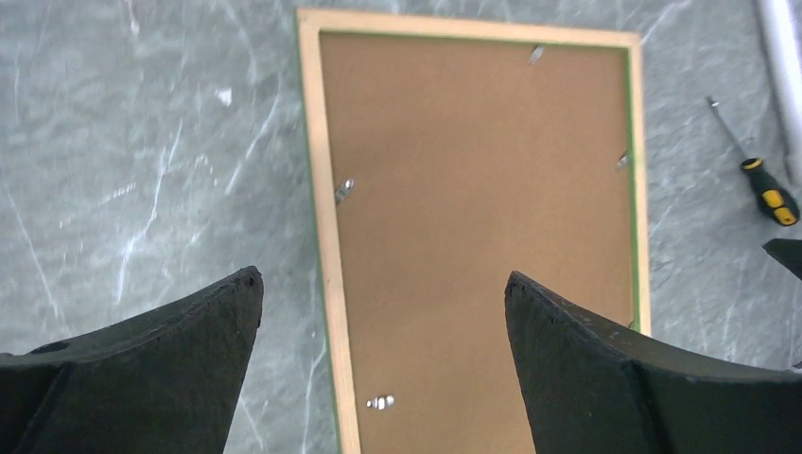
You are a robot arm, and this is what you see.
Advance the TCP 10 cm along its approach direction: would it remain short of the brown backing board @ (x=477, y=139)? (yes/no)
Yes.
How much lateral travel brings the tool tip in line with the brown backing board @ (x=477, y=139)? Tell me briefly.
7.1 cm to the right or so.
